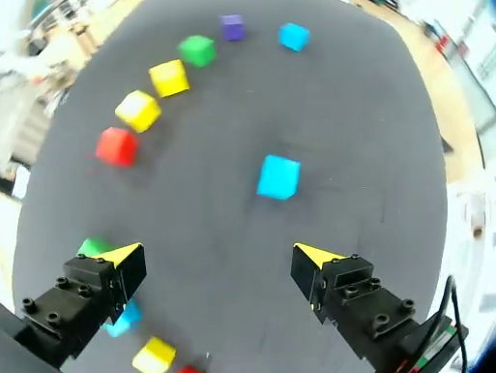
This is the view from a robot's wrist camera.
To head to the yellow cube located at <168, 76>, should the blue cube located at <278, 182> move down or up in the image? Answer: up
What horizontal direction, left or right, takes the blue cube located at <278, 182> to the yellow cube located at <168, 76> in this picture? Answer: left
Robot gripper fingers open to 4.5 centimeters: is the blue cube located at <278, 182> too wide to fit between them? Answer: no
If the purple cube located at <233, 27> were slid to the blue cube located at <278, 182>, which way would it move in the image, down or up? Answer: down
